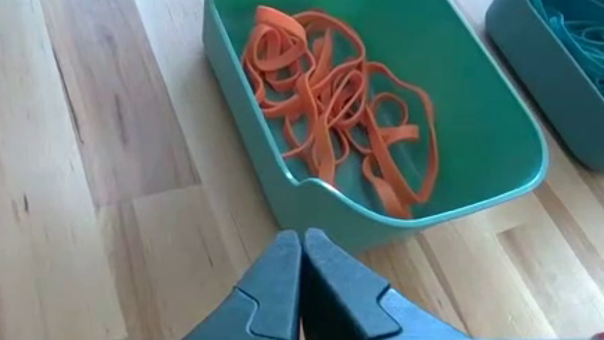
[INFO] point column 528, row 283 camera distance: 0.22 m.
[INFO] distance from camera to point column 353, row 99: 0.21 m.
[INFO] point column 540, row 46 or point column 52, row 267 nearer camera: Point column 52, row 267.
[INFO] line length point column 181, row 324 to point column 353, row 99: 0.12 m.
